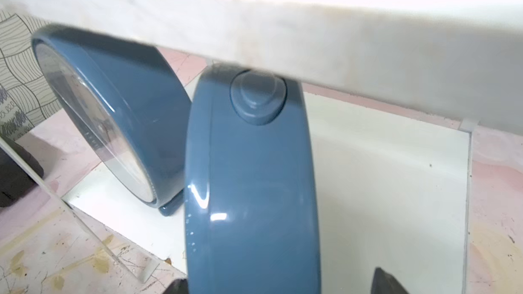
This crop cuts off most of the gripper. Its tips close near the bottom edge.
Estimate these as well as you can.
Query: Up or down from the gripper's aim in the wrist cam: how far to the round shiny blue clock at x=255, y=214 (cm)? Digits only. Use signs: + is up.
Result: 3
